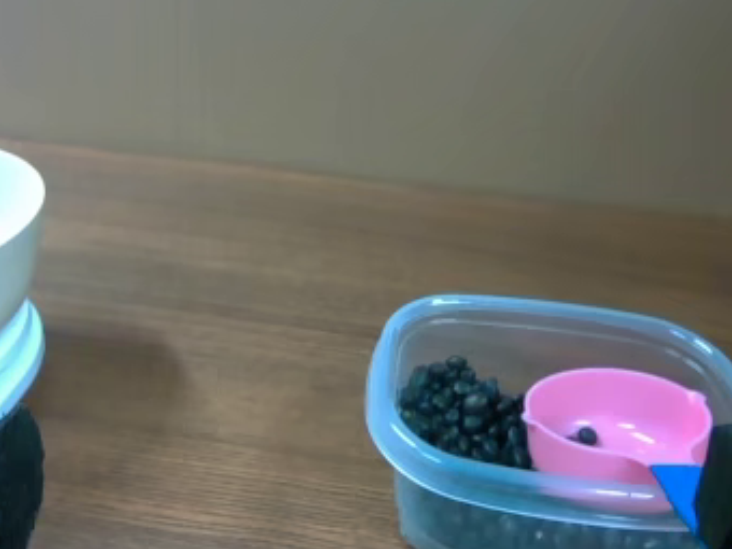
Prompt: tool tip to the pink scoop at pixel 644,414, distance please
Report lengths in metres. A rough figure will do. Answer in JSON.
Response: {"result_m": 0.26}

